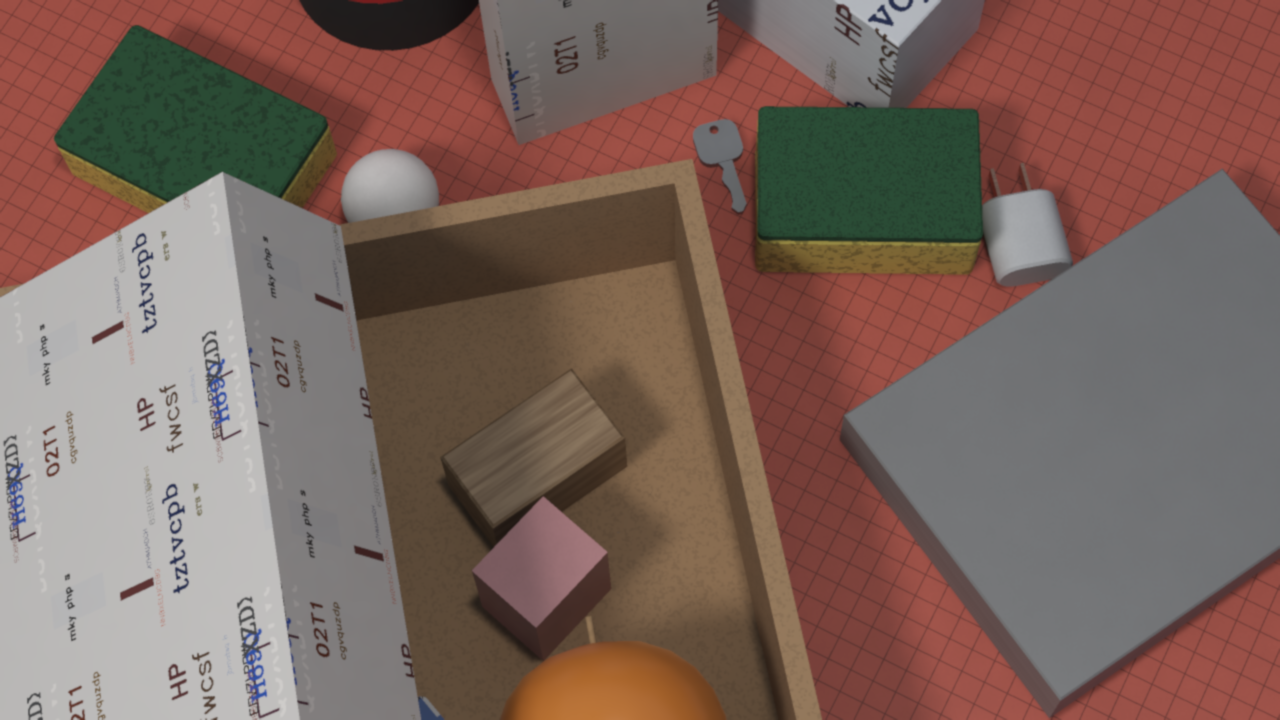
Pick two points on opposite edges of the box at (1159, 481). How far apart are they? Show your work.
Real size ~ 13.9 cm
Edge pixels: (1029, 294), (1234, 588)
Size in pixels = sqrt((1234 - 1029)**2 + (588 - 294)**2) = 358 px
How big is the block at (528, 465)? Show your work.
Real size ~ 6.5 cm
Edge pixels: (465, 508), (606, 413)
Size in pixels = sqrt((606 - 465)**2 + (508 - 413)**2) = 170 px
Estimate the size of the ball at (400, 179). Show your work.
Real size ~ 3.7 cm
Edge pixels: (342, 190), (432, 173)
Size in pixels = sqrt((432 - 342)**2 + (190 - 173)**2) = 92 px
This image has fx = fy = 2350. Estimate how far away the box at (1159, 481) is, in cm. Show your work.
Distance from the camera = focal length * real size / size in pixels = 2350 * 13.9 / 358 = 91.2 cm
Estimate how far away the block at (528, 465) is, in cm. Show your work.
Distance from the camera = focal length * real size / size in pixels = 2350 * 6.5 / 170 = 89.9 cm
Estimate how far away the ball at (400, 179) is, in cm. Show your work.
Distance from the camera = focal length * real size / size in pixels = 2350 * 3.7 / 92 = 94.5 cm
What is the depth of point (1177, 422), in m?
0.908
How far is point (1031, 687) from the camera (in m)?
0.894
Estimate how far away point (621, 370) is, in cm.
94.9
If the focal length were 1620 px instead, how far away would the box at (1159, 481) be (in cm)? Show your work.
Distance from the camera = focal length * real size / size in pixels = 1620 * 13.9 / 358 = 62.9 cm
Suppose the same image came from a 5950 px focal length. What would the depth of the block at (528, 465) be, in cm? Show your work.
Distance from the camera = focal length * real size / size in pixels = 5950 * 6.5 / 170 = 227.5 cm
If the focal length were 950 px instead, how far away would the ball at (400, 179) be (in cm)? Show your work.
Distance from the camera = focal length * real size / size in pixels = 950 * 3.7 / 92 = 38.2 cm
